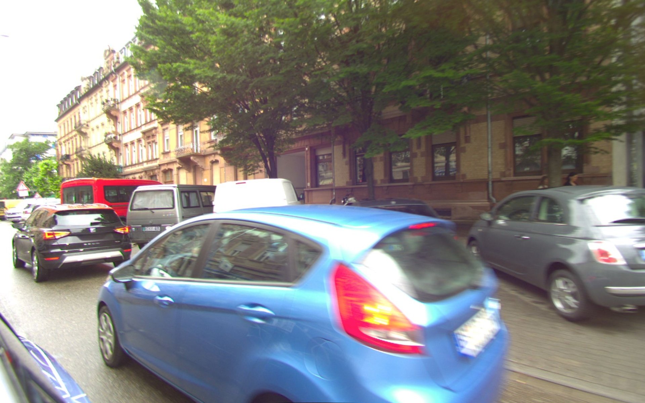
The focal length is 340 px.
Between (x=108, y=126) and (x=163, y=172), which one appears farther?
(x=108, y=126)

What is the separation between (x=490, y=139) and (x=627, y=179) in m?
3.99

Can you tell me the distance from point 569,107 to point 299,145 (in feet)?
44.8

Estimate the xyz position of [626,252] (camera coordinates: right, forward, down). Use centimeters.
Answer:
(309, 335, 51)

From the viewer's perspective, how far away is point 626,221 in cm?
354

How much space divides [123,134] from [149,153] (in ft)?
21.9

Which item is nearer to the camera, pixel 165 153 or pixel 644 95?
pixel 644 95

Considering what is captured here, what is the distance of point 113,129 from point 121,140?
289 cm

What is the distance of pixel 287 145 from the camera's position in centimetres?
1742

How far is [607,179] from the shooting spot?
33.4ft

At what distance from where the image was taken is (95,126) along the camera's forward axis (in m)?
45.0

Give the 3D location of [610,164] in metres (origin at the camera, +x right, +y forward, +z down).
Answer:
(8.87, 10.13, -1.04)

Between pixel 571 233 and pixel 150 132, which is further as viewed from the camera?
pixel 150 132

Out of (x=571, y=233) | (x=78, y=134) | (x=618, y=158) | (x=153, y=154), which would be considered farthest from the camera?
(x=78, y=134)

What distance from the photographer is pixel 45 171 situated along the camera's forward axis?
160 feet

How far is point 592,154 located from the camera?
10436 mm

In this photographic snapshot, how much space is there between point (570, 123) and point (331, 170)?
11.2m

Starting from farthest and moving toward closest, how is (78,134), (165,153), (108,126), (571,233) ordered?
1. (78,134)
2. (108,126)
3. (165,153)
4. (571,233)

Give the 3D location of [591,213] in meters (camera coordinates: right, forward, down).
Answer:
(3.08, 3.78, 0.14)

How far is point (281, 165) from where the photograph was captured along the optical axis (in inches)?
836

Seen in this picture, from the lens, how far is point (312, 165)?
1849 cm

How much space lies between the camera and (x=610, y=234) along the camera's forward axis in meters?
3.43

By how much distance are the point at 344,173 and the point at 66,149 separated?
58348 mm
